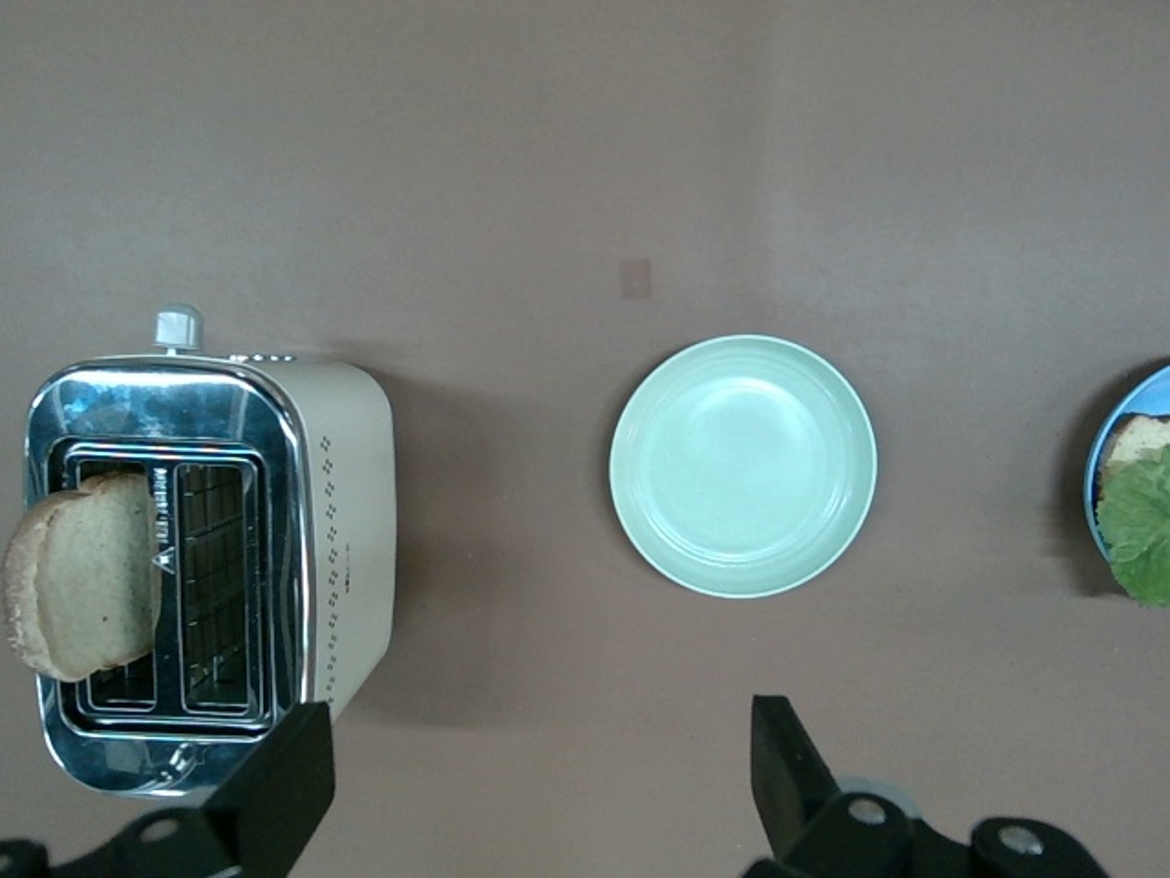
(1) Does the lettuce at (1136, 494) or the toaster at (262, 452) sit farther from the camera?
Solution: lettuce
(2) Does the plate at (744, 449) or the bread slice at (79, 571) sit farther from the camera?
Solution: plate
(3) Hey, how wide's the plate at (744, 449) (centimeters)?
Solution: 20.0
